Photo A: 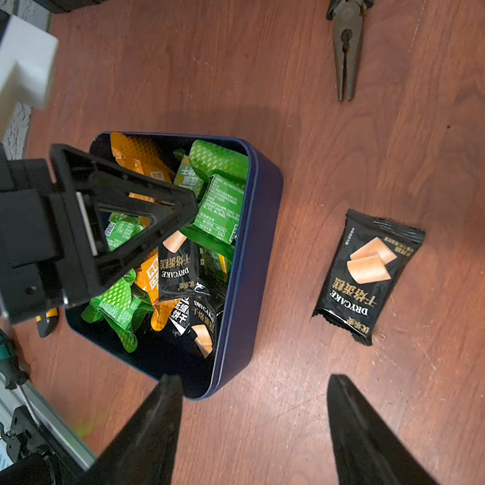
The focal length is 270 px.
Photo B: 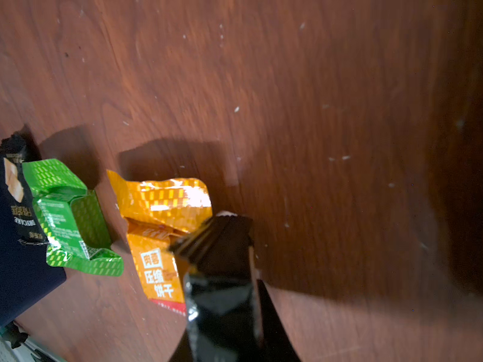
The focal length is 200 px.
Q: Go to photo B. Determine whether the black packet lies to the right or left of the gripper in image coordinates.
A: left
